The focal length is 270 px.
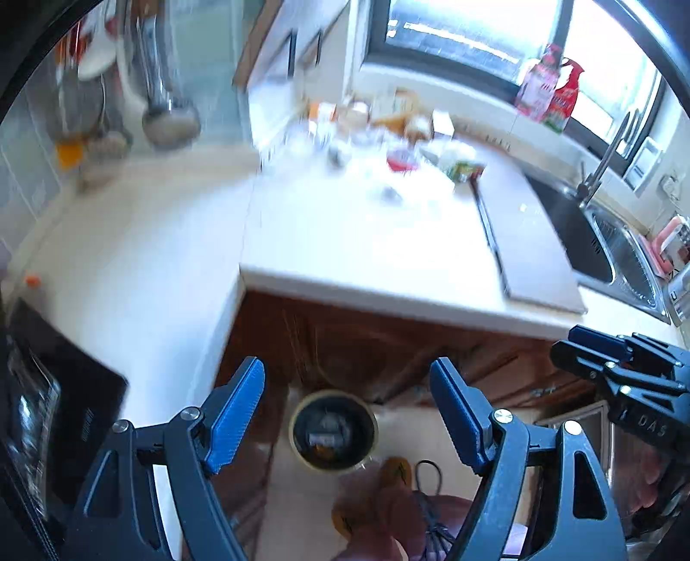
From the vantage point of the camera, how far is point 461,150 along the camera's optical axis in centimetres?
38.2

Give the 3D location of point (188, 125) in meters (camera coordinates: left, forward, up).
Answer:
(0.234, 0.290, 0.251)

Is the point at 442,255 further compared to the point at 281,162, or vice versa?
the point at 281,162

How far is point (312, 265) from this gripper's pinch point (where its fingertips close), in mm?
173

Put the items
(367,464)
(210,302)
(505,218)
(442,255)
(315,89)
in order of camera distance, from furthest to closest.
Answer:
(367,464)
(315,89)
(505,218)
(442,255)
(210,302)

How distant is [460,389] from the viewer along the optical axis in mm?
87

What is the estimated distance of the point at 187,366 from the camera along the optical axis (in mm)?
218

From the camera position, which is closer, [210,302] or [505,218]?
[210,302]

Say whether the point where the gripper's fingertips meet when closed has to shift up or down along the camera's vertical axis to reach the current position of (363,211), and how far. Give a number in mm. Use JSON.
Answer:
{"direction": "up", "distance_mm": 141}

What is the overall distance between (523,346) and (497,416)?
364mm

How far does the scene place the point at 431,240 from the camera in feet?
1.054

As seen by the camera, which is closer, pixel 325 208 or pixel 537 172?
pixel 325 208

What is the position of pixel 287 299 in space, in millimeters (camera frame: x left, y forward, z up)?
(66, 308, -8)

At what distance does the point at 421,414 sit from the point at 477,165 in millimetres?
854

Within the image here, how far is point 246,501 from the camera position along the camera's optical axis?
438 mm

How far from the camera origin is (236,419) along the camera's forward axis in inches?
3.23

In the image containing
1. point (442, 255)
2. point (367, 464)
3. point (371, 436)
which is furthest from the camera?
point (367, 464)

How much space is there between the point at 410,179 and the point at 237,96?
28.0cm

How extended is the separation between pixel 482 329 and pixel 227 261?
317 millimetres

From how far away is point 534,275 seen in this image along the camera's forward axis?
11.76 inches

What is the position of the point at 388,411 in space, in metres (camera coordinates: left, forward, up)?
(-0.164, 0.896, -0.437)

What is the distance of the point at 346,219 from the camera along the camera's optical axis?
329mm

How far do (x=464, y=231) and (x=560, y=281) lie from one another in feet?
0.574

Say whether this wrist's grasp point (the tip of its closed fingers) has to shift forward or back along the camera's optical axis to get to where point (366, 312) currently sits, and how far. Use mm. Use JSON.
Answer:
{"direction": "forward", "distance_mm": 170}

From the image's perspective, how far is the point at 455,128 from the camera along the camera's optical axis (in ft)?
1.785

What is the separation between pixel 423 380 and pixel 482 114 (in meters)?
0.687

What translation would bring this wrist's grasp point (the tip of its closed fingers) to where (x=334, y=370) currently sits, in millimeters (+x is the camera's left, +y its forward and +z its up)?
(21, 464, -144)
